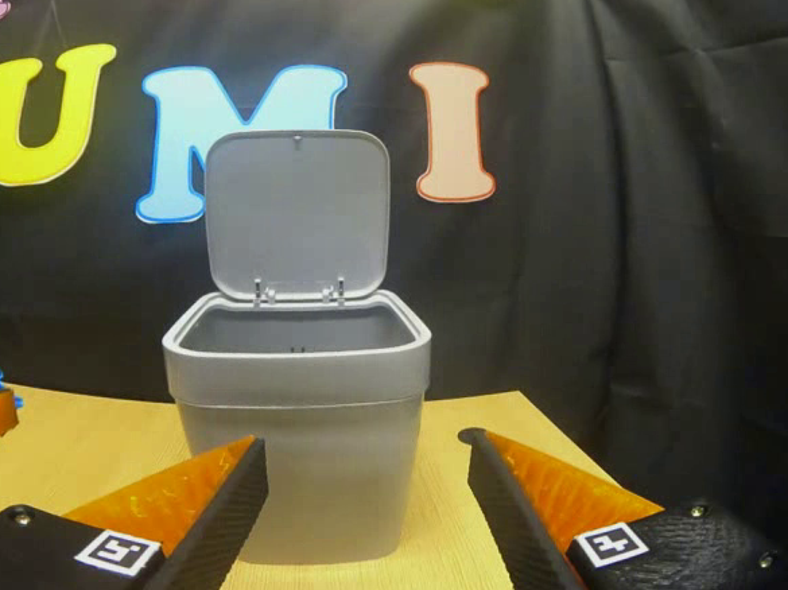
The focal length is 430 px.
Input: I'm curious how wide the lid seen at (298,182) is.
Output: Approx. 7.6 in
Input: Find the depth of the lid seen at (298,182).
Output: Approx. 16.9 in
